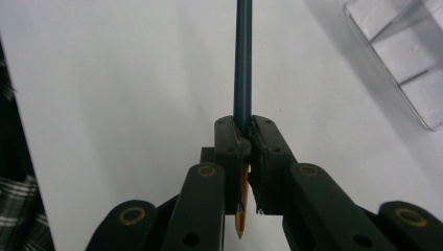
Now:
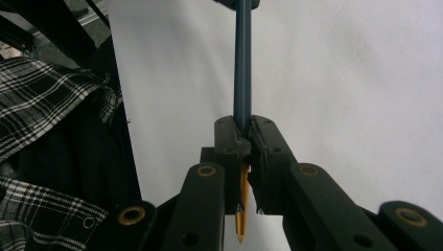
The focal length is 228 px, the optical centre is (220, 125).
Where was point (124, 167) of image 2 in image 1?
hidden
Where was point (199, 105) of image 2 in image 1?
[81, 70]
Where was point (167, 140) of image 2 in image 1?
[54, 104]
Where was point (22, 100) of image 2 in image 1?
out of view
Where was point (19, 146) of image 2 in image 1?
out of view
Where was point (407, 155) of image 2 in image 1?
hidden
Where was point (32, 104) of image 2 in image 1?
out of view
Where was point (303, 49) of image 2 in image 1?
[169, 16]
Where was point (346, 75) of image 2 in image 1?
[202, 36]
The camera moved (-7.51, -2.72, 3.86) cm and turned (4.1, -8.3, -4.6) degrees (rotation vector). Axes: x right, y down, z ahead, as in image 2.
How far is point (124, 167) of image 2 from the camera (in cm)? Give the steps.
Same point in image 1: hidden, so can't triangulate
Depth by eye ≈ 26.7 cm
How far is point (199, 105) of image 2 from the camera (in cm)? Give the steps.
Same point in image 1: (81, 70)
Lens distortion: small
With the camera's turn undone = (81, 70) rotated by (-4.1, 8.3, 4.6) degrees = (128, 82)
Shift in x = 128 - 199 = -71 px
Pixels from centre = 128 - 220 = -92 px
Depth = (focal length * move right - pixels from centre * move ahead) / shift = (228 * (-7.51) - (-92) * 3.86) / (-71) = (-1712.28 - (-355.12)) / (-71) = -1357.16 / (-71) = 19.1 cm
